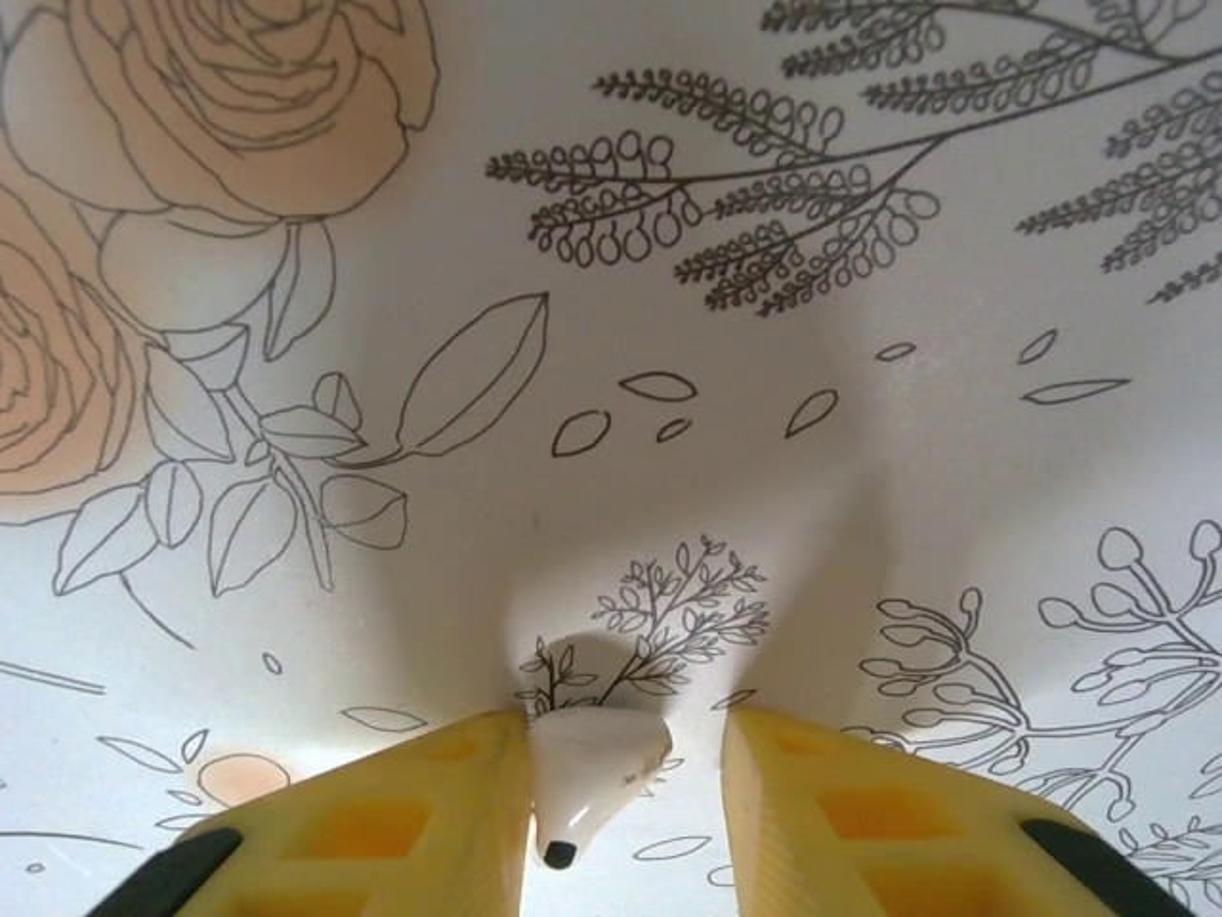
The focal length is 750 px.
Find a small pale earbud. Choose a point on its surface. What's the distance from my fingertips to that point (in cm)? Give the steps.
Where the fingertips would meet: at (626, 742), depth ≈ 9.3 cm
Small pale earbud: at (596, 755), depth ≈ 8.2 cm
Ahead = object depth − fingertip depth = 8.2 − 9.3 = -1.1 cm
Right of the fingertips ≈ -0.3 cm
Down from the fingertips ≈ -0.3 cm
Distance = √(ahead² + right² + down²) = √((-1.1)² + (-0.3)² + (-0.3)²) = 1.2 cm
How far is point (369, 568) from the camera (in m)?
0.08
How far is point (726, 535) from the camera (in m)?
0.08
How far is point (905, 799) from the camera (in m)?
0.07
